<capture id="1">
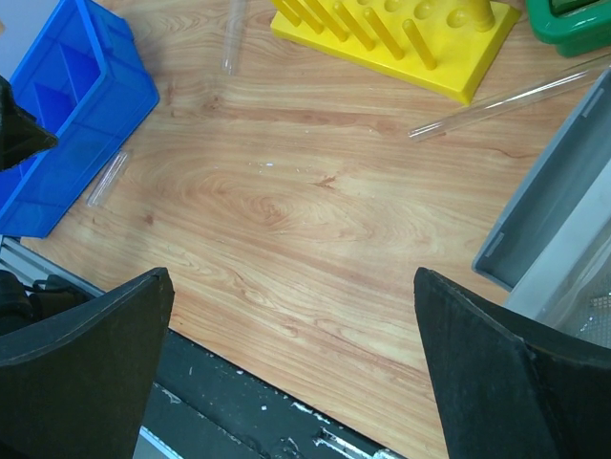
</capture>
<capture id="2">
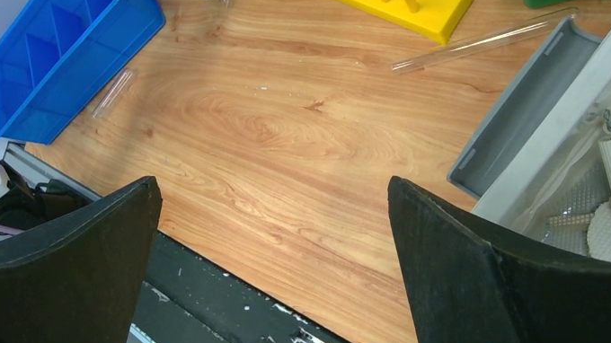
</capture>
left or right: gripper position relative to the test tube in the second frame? left
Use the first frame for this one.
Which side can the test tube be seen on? right
